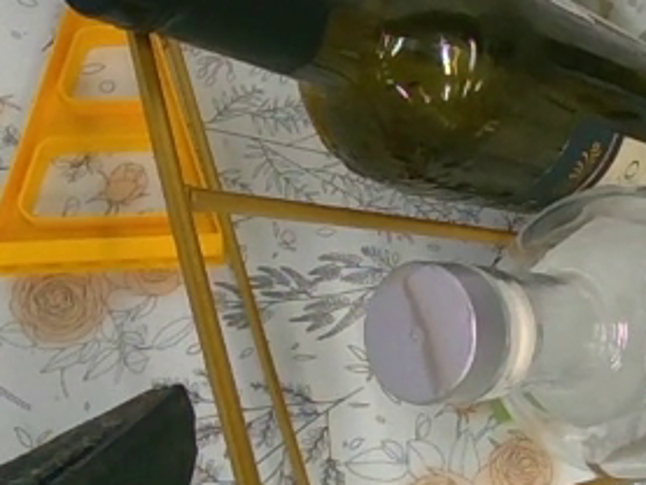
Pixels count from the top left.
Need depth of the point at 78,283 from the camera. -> 442 mm
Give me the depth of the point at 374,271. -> 440 mm
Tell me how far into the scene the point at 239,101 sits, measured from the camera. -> 468 mm
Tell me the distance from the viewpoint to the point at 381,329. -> 235 mm
